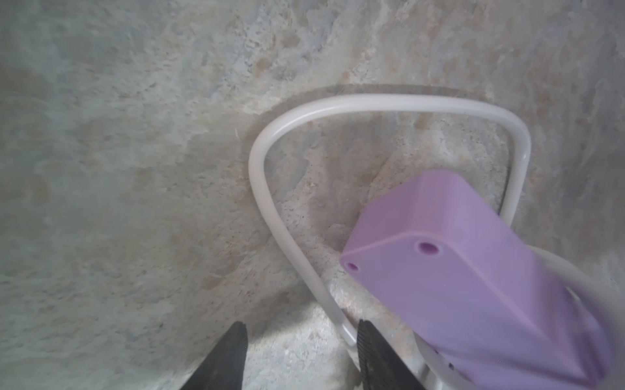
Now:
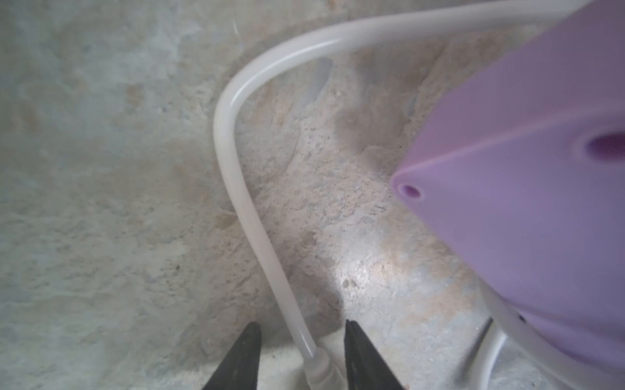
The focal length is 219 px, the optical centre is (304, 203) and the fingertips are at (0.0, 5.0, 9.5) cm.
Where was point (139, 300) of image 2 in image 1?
[117, 358]
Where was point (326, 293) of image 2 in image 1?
[295, 345]
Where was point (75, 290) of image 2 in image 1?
[50, 350]
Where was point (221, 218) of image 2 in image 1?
[208, 280]
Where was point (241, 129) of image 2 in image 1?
[233, 207]
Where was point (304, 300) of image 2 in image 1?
[275, 352]
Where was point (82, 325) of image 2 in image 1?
[50, 387]
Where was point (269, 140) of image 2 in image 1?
[255, 217]
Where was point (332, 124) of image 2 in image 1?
[306, 206]
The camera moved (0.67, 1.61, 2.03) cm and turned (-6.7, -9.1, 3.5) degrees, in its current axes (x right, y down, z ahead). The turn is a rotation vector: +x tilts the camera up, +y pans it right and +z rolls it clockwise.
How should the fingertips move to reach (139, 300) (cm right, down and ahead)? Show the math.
Match in image 1: (117, 358)
Lens distortion: small
Corrected for the turn = (117, 358) rotated by (6.7, 9.1, -3.5) degrees = (187, 317)
Parallax in x = 187 - 139 = 48 px
Pixels from centre = 187 - 304 = -117 px
Depth = (focal length * move right - pixels from centre * move ahead) / parallax = (219 * 0.67 - (-117) * 2.03) / 48 = (146.73 - (-237.51)) / 48 = 384.24 / 48 = 8.0 cm
Right of the camera ~ -6.0 cm
Down from the camera ~ 3.3 cm
From the fingertips = (right, down, depth) - fingertips = (-6.0, 3.3, 8.0) - (0.0, 5.0, 9.5) = (-6.0, -1.7, -1.5) cm
Would closing now pinch that exact spot? no
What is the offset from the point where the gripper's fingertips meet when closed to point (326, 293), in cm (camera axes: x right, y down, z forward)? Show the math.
Match in image 1: (295, 345)
Lens distortion: small, but non-square pixels can throw off triangulation
Depth by eye ~ 9.3 cm
Right of the camera ~ 1.0 cm
Down from the camera ~ 3.6 cm
From the fingertips = (right, down, depth) - fingertips = (1.0, 3.6, 9.3) - (0.0, 5.0, 9.5) = (1.0, -1.4, -0.2) cm
Would closing now pinch that exact spot? maybe
